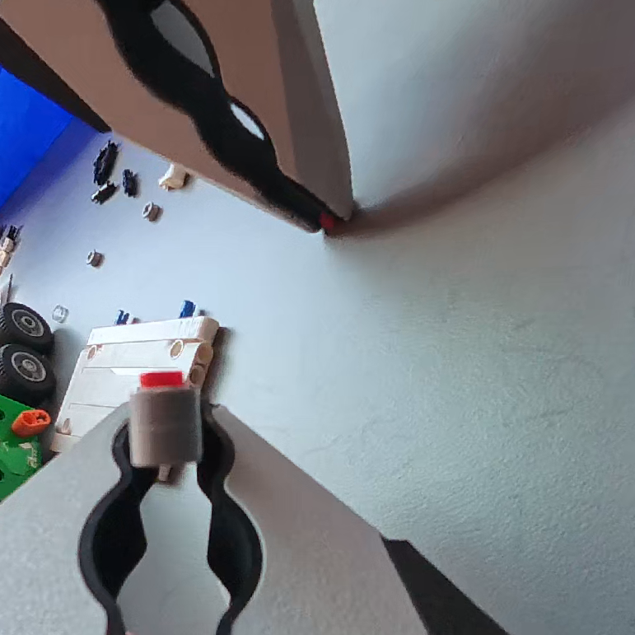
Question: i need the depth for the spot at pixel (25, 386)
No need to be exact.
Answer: The depth is 28 cm.

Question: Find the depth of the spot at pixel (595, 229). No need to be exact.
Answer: About 15 cm from the camera.

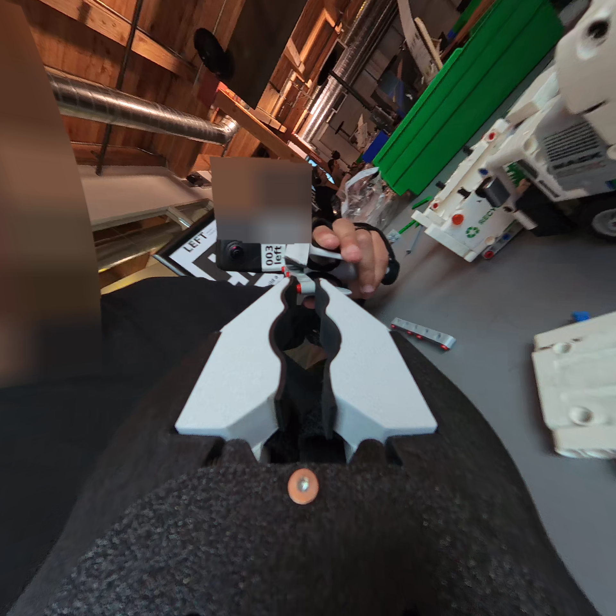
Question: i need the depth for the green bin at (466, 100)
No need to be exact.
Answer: The depth is 41 cm.

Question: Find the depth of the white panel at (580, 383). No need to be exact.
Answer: About 10 cm from the camera.

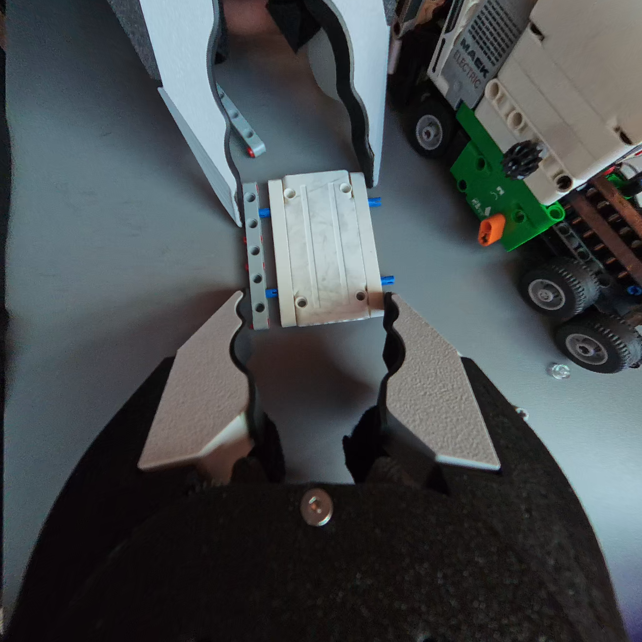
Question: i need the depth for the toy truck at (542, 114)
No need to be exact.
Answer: The depth is 10 cm.

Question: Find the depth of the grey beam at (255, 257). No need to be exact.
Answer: About 15 cm from the camera.

